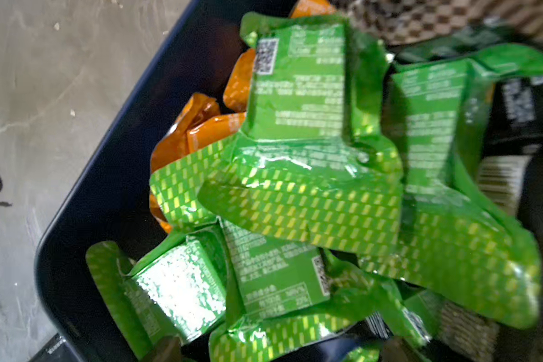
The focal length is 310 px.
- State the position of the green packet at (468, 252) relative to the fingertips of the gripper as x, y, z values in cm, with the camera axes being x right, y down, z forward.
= (5.4, -3.1, -0.8)
